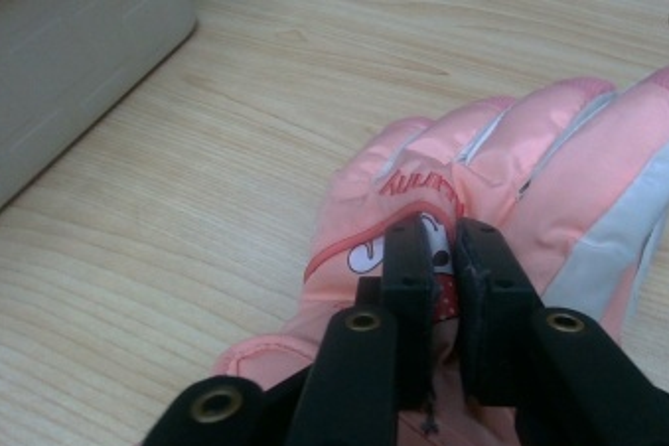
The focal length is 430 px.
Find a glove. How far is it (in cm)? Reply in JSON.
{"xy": [567, 162], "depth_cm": 11.6}
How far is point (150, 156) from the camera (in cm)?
21.7
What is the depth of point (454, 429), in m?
0.088
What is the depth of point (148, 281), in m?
0.181
